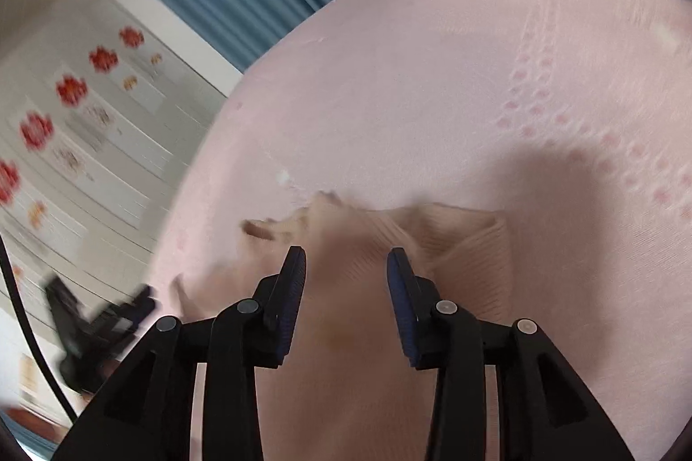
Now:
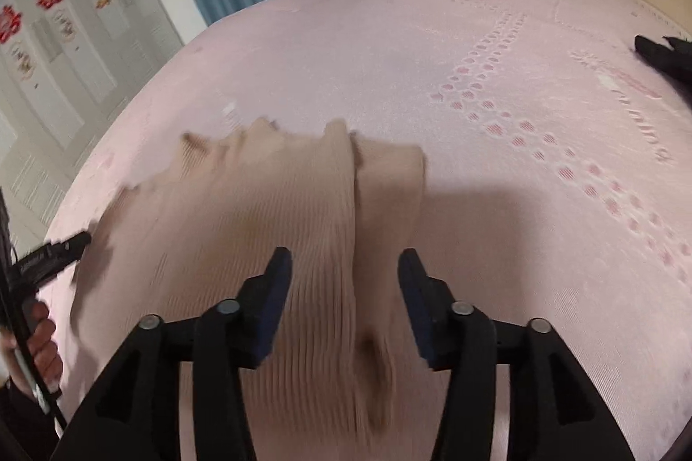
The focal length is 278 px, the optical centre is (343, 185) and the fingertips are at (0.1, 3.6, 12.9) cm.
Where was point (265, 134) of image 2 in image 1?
[328, 215]
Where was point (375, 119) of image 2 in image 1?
[444, 169]
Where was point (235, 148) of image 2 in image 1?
[300, 233]
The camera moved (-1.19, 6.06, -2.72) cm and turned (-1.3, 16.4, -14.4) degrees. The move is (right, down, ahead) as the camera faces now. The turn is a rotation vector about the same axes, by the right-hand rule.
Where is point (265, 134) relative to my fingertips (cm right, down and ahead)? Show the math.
In image 1: (328, 215)
Lens distortion: small
With the camera's turn undone = (328, 215) rotated by (1.3, -16.4, 14.4) degrees = (239, 195)
Disparity in y = 195 - 134 = 61 px
Pixels from centre = 195 - 185 = 10 px
Depth = (focal length * move down - pixels from centre * move ahead) / disparity = (278 * 6.06 - 10 * (-2.72)) / 61 = (1684.68 - (-27.2)) / 61 = 1711.88 / 61 = 28.1 cm
Right of the camera ≈ -8.2 cm
Down from the camera ≈ -5.3 cm
From the fingertips = (right, down, depth) - fingertips = (-8.2, -5.3, 28.1) - (0.1, 3.6, 12.9) = (-8.3, -8.9, 15.2) cm
If I closed now, would that point be between the fingertips? no
